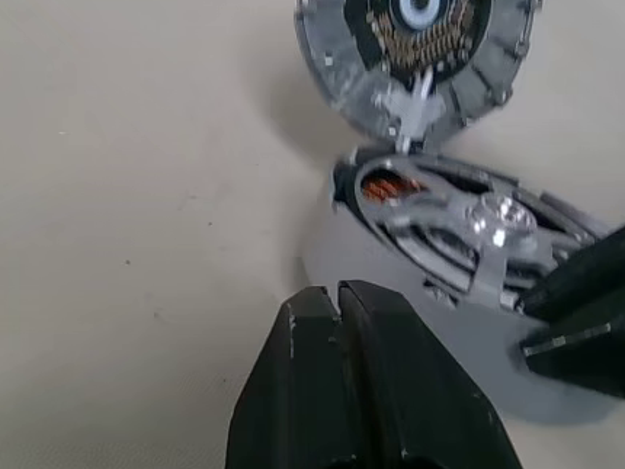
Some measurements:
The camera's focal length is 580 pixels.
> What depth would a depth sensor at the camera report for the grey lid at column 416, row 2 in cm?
Approximately 18.3 cm
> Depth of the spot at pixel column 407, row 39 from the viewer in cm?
Approximately 18.7 cm
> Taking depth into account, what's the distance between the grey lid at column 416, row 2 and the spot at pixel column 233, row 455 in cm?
Approximately 15.9 cm
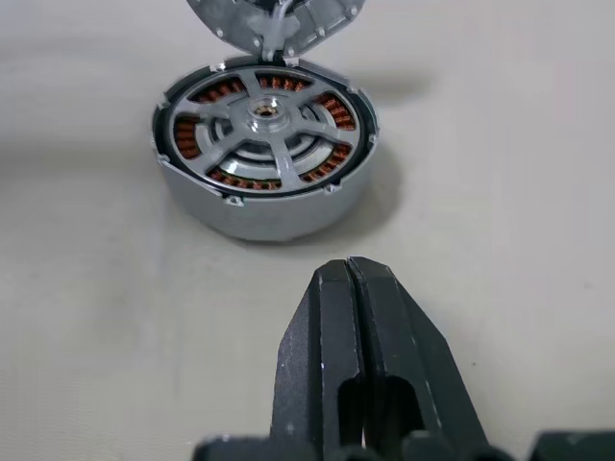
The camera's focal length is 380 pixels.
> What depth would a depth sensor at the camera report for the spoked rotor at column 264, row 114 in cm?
Approximately 16.7 cm
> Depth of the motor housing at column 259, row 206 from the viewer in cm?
Approximately 14.5 cm
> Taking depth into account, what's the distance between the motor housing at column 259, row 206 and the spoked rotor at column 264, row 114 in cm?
Approximately 4.7 cm
